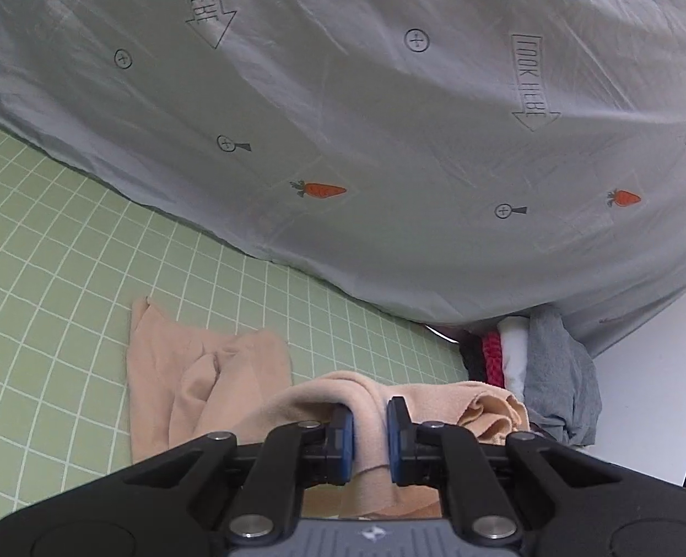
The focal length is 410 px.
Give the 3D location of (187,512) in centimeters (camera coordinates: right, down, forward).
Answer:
(-2.8, 4.0, 5.9)

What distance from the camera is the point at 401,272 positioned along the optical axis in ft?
2.262

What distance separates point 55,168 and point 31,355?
29.2cm

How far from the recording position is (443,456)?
0.086 metres

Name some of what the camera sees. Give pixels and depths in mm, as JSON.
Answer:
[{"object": "green checked sheet", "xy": [43, 295], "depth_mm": 343}, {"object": "peach garment", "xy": [208, 383], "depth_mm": 384}]

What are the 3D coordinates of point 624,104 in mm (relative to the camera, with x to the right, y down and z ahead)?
(394, -260, 448)

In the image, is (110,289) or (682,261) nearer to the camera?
(110,289)

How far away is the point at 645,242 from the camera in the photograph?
0.630 metres

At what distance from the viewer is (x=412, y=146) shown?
506 mm

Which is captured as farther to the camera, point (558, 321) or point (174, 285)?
point (558, 321)

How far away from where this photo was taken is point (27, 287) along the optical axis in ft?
1.096

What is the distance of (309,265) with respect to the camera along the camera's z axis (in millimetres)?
660

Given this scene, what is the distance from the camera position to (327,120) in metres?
0.479

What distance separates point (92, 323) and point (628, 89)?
0.729 meters

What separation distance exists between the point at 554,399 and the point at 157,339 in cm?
63.4

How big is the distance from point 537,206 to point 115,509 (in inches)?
25.05

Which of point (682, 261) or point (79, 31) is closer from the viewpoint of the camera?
point (79, 31)

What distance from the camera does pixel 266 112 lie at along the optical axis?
1.530 ft
